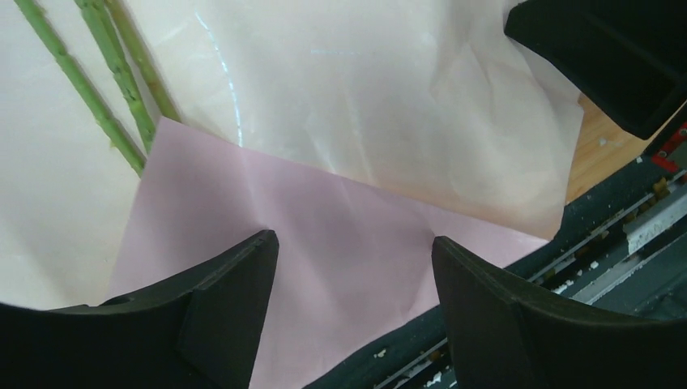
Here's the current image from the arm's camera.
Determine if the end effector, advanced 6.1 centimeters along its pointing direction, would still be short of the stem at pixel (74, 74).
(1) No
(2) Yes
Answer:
1
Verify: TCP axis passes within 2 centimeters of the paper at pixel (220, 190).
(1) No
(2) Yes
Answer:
1
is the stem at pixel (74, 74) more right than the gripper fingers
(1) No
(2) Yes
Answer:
1
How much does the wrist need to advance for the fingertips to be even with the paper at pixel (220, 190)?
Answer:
1.4 centimeters.
